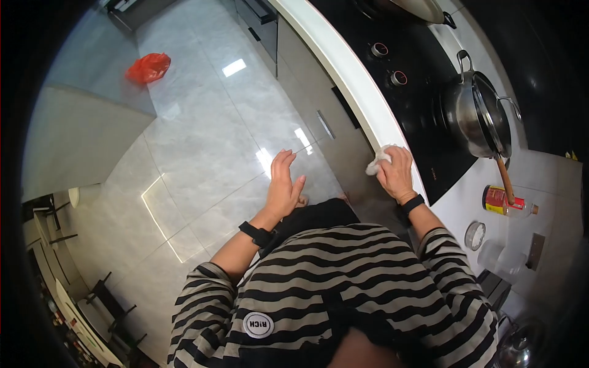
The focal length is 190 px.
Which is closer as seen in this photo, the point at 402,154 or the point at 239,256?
the point at 239,256

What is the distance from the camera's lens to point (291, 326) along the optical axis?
0.164 metres

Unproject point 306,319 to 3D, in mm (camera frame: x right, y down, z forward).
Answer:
(-2, 134, 171)

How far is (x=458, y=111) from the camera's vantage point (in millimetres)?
349

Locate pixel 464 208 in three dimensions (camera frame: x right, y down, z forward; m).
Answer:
(0.587, 0.049, 0.530)

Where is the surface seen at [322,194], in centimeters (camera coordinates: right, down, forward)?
(9.6, -0.5, 126.4)

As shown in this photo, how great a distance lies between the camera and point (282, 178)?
0.383m

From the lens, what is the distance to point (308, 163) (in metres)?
1.210

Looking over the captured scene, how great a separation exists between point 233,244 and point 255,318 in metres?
0.201

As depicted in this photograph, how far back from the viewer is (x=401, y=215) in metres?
0.446

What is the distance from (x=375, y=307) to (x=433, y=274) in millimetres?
143

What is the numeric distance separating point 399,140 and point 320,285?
412 millimetres

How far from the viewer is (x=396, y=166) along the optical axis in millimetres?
414

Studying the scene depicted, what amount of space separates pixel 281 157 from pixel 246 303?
29.7 centimetres

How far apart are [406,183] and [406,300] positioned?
12.58 inches

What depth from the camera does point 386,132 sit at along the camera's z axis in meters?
0.438

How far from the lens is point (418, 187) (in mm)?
475

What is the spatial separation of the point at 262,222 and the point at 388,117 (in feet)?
1.320

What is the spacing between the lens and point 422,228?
14.13 inches
